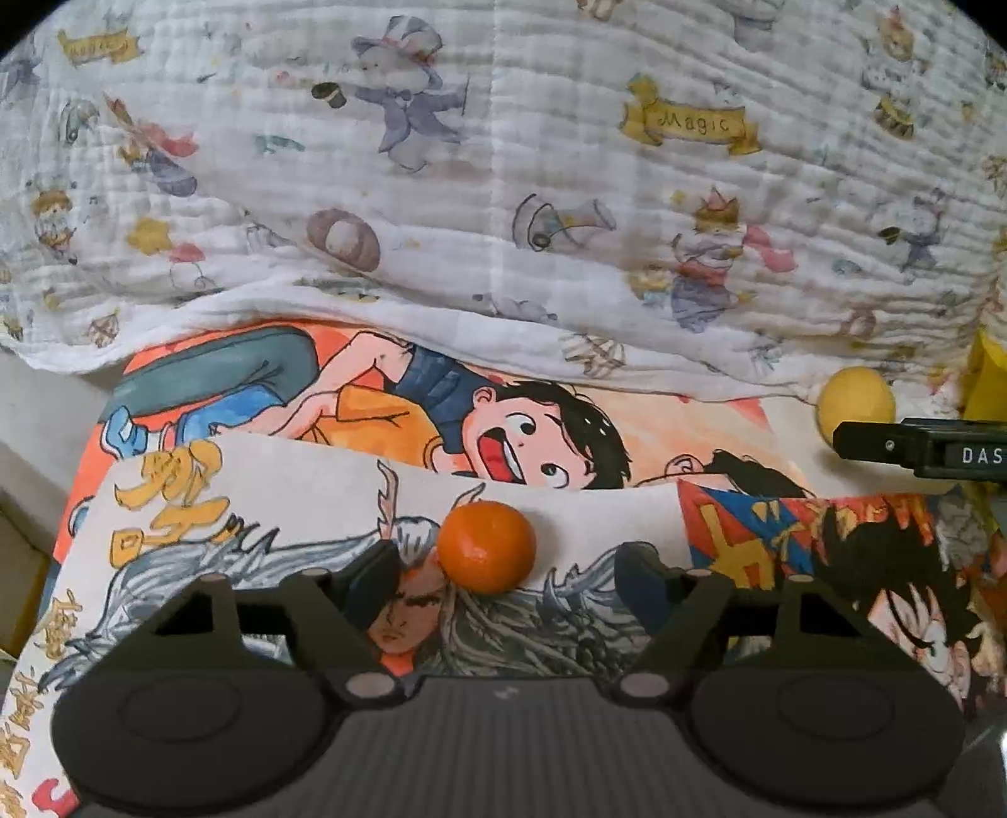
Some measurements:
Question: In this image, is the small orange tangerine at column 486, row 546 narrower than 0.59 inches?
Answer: no

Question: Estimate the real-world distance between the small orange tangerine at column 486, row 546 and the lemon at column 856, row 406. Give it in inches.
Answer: 9.4 inches

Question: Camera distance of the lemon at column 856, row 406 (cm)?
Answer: 22.6 centimeters

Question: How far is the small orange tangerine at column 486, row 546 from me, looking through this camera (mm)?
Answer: 150 millimeters

